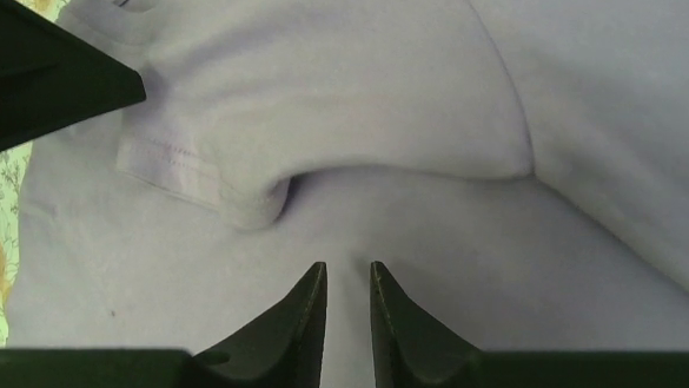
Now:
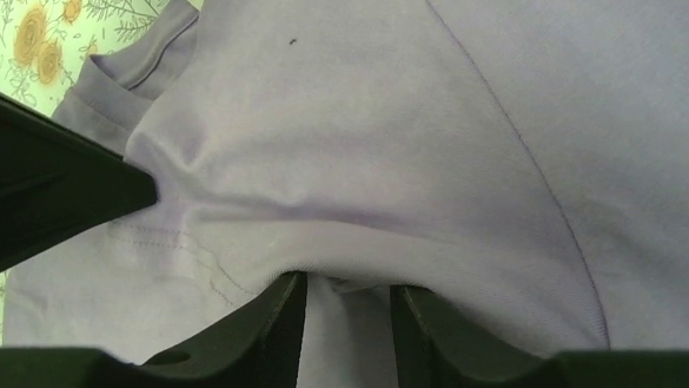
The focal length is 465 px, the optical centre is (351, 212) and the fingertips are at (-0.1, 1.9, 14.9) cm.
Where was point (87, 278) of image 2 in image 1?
[92, 184]
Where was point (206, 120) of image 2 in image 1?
[192, 25]
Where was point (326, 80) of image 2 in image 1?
out of view
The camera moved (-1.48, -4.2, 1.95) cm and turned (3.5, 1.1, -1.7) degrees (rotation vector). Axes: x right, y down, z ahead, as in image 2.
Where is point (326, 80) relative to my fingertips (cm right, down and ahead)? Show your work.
Match in image 1: out of view, so can't triangulate
Depth ≈ 17.0 cm
Right of the camera = (x - centre x) × depth / focal length = (326 - 351) × 17.0 / 465 = -0.9 cm
Down from the camera = (y - centre y) × depth / focal length = (80 - 212) × 17.0 / 465 = -4.8 cm
Offset = (right, down, depth) - fingertips = (-0.9, -4.8, 17.0) - (-0.1, 1.9, 14.9) = (-0.8, -6.7, 2.1) cm
Between the fingers? no
